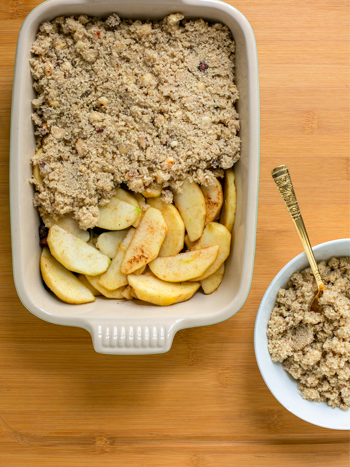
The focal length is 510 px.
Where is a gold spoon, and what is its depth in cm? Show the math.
Position in the image: (298, 224)
Endpoints: (280, 165), (318, 310)
Apparent size = √((318 - 280)² + (310 - 165)²) = 150 px
Physical size ≈ 14.7 cm
Distance = focal length · physical size / apparent size = 510 · 14.7 / 150 = 50.0 cm
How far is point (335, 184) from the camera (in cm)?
55.2
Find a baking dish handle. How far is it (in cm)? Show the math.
Position in the image: (132, 335)
Endpoints: (91, 335), (182, 327)
Apparent size = √((182 - 91)² + (335 - 327)²) = 91 px
Physical size ≈ 8.4 cm
Distance = focal length · physical size / apparent size = 510 · 8.4 / 91 = 47.1 cm
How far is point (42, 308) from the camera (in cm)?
47.4
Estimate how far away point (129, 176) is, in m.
0.484
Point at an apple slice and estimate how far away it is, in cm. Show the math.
Position in the image: (161, 290)
Endpoints: (129, 284), (193, 293)
Apparent size = √((193 - 129)² + (293 - 284)²) = 65 px
Physical size ≈ 6.4 cm
Distance = focal length · physical size / apparent size = 510 · 6.4 / 65 = 50.2 cm
